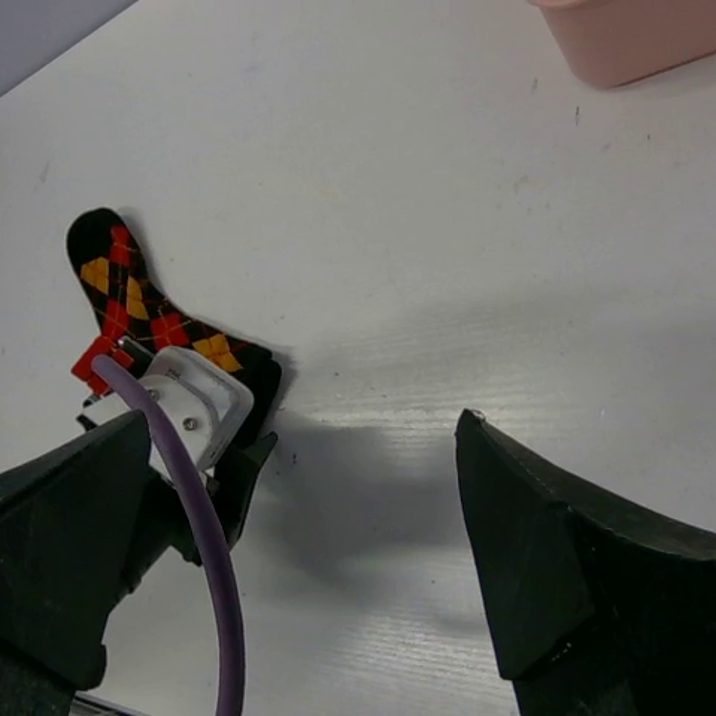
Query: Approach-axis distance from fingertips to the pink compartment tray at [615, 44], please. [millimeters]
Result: approx. 225 mm
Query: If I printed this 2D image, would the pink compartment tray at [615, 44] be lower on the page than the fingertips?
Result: no
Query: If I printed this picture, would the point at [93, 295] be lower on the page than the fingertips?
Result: no
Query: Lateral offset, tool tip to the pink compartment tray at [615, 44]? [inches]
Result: right by 5.9 in
